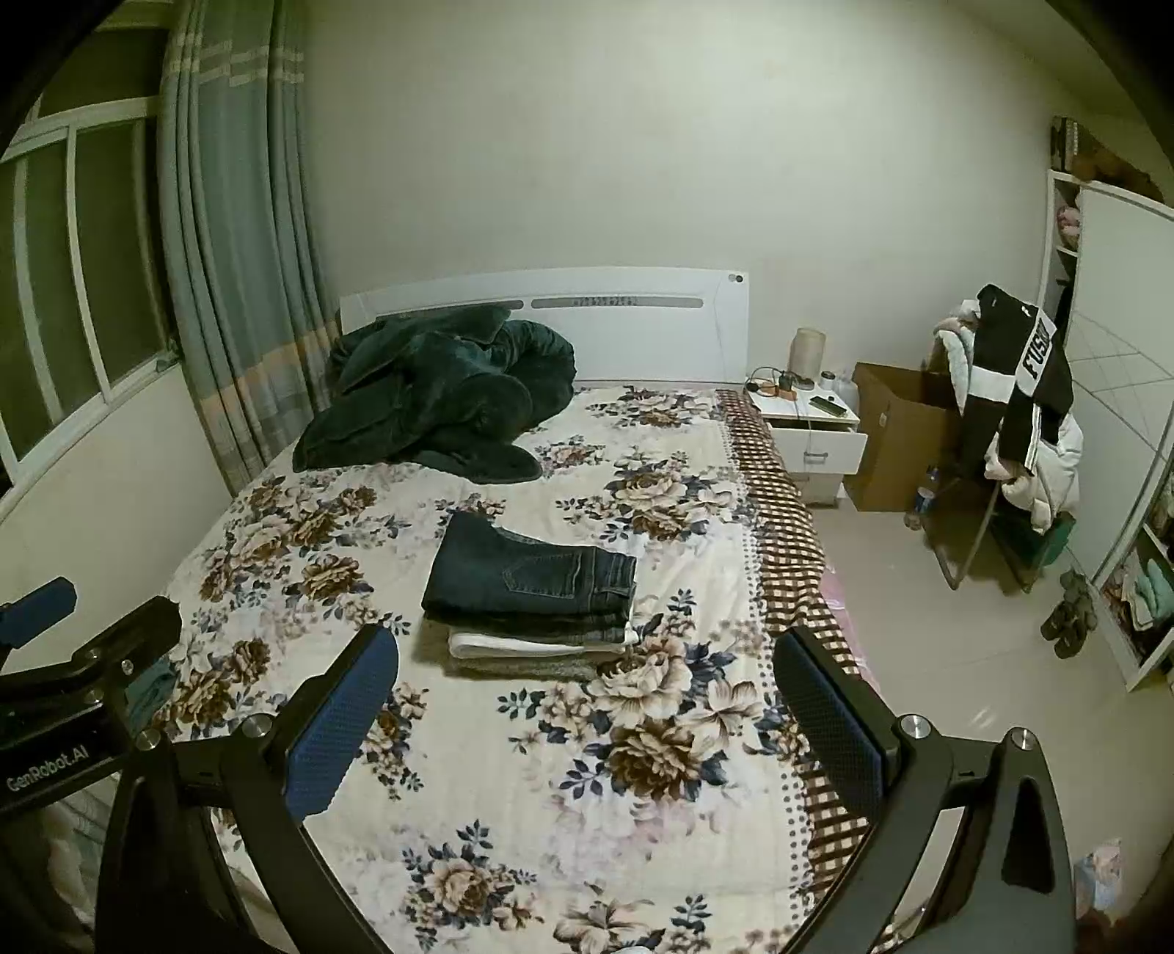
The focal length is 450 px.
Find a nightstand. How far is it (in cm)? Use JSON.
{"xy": [821, 445], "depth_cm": 156.2}
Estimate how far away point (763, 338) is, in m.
1.745
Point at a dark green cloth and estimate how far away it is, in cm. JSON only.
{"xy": [434, 389], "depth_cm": 119.8}
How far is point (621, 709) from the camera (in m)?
0.676
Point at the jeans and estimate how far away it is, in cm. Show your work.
Location: (499, 581)
Edges: (434, 562), (629, 614)
Apparent size = sqrt((629 - 434)**2 + (614 - 562)**2) = 202 px
True size ~ 32.3 cm
Distance from the camera = focal length * true size / apparent size = 450 * 32.3 / 202 = 72.0 cm
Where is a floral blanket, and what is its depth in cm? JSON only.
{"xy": [646, 806], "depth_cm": 54.9}
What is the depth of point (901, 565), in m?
1.531
